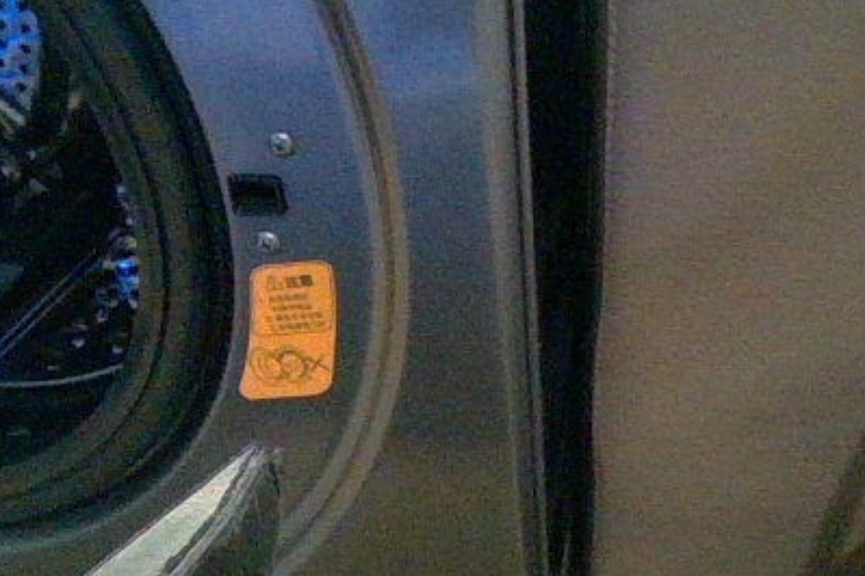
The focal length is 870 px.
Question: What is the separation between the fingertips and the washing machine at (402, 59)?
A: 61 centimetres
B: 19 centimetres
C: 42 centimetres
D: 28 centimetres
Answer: B

